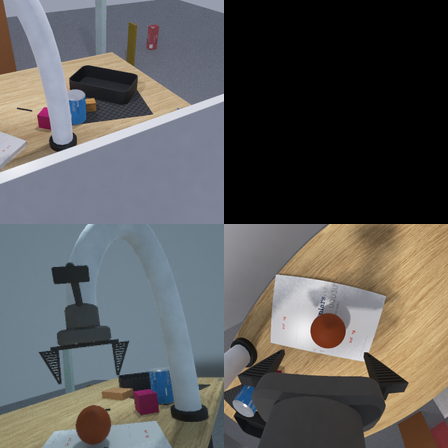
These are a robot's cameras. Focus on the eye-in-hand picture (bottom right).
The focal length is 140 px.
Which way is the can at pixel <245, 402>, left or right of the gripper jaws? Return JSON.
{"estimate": "left"}

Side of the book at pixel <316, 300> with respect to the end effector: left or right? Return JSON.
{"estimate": "left"}

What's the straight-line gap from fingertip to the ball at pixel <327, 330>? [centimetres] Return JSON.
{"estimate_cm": 5.4}

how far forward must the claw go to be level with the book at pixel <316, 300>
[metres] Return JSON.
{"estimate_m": 0.120}

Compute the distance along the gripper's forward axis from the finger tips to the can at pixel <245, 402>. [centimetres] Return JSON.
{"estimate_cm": 3.1}

